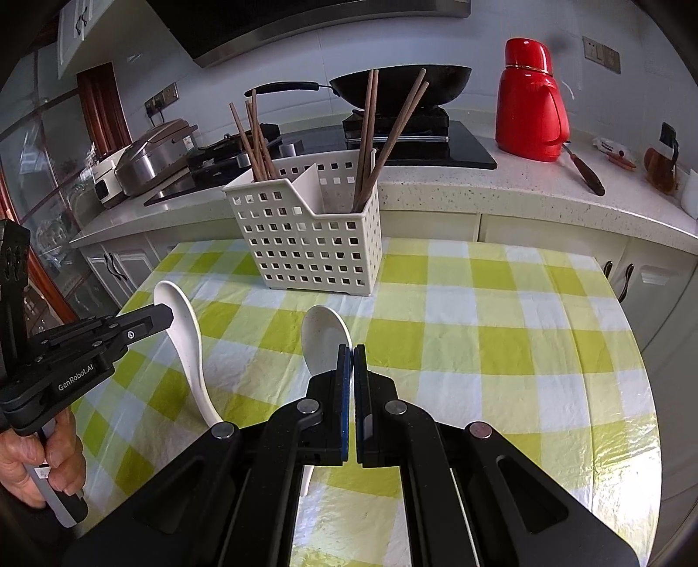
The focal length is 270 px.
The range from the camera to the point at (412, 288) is 31.0 cm.
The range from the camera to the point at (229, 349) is 27.8 cm.
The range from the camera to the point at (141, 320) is 14.4 cm.
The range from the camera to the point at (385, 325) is 27.6 cm.
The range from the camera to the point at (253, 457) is 6.4 cm.
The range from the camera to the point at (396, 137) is 22.1 cm.
